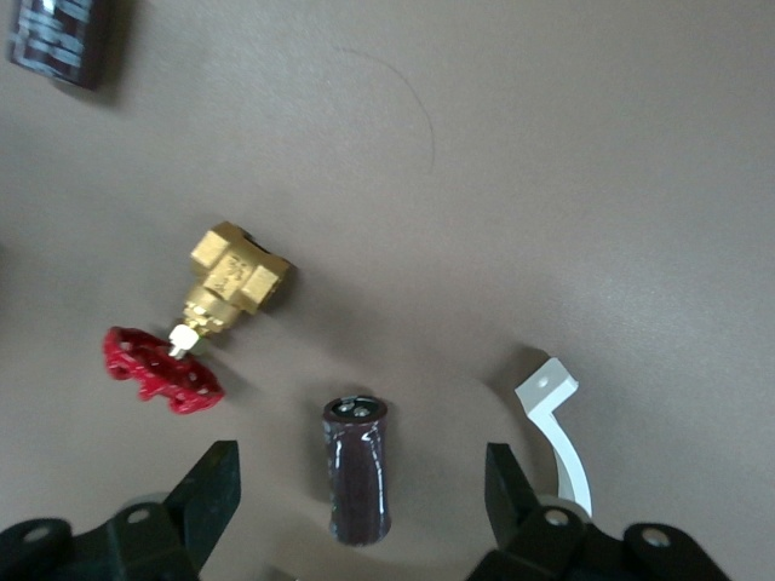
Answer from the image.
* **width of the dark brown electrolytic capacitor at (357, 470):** 2.5 centimetres
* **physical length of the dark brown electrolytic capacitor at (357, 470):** 6.7 centimetres
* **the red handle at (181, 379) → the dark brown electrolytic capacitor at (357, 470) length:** 8.4 centimetres
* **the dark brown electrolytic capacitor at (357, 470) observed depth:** 20.5 centimetres
